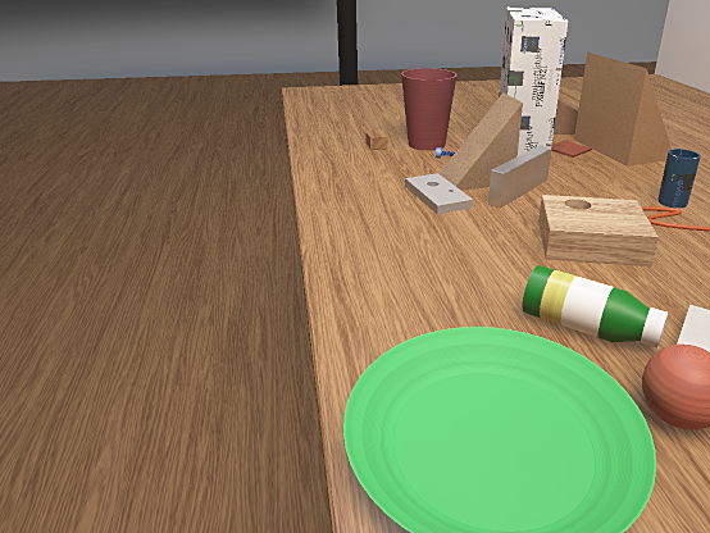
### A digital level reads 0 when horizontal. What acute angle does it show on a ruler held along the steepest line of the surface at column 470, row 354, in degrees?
31

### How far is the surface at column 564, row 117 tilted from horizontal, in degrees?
90

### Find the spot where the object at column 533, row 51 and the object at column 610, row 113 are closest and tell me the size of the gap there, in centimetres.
6.2

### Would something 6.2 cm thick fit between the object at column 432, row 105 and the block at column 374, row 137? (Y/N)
N

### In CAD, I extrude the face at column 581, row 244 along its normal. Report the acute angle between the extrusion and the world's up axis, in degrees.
90

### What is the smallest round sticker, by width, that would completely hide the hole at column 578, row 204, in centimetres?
2.9

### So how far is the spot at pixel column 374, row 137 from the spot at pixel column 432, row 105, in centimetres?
10.3

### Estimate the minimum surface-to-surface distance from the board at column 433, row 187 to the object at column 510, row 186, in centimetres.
2.3

